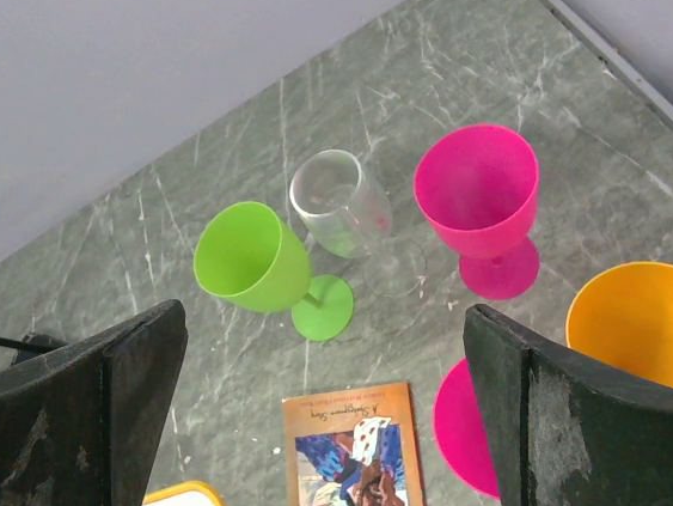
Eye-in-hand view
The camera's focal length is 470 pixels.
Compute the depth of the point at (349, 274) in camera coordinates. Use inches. 20.4 inches
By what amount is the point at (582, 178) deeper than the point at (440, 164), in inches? 4.1 inches
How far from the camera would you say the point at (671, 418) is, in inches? 2.4 inches
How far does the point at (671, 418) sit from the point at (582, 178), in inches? 17.7 inches
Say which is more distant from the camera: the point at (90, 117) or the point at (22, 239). the point at (22, 239)
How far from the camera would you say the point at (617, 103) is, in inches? 18.5 inches
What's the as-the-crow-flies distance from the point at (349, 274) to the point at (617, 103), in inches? 12.8 inches
